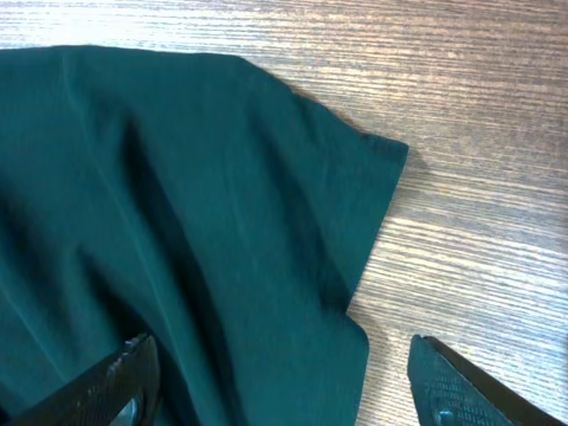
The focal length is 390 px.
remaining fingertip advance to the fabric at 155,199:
5 in.
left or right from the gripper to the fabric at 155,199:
Left.
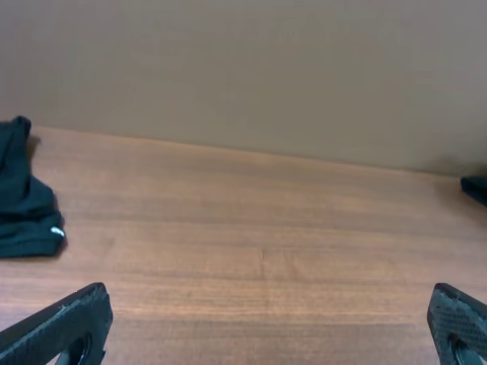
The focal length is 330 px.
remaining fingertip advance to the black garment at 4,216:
8 in.
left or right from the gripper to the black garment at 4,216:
Left.
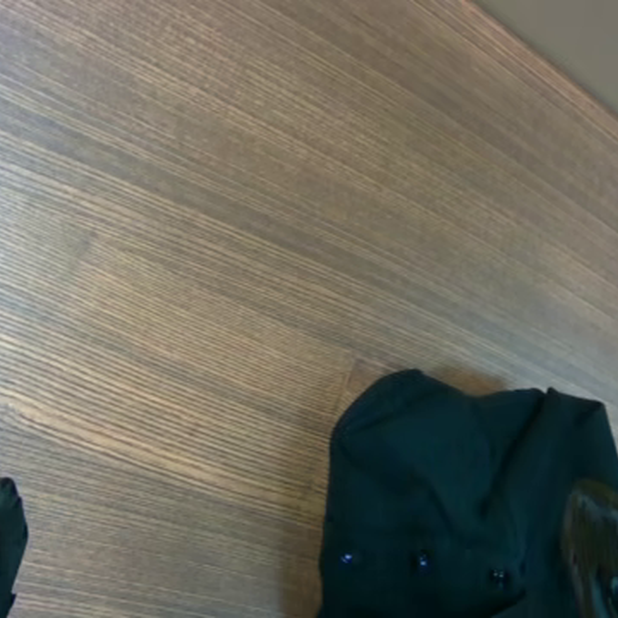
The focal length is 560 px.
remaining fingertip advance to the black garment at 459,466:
6 in.
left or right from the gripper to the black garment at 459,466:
Right.
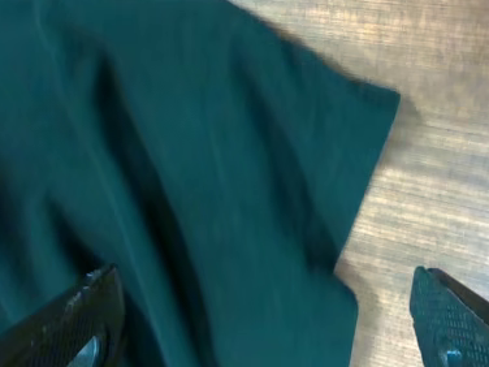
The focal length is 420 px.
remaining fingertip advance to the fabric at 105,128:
5 in.
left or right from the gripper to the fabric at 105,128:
Left.
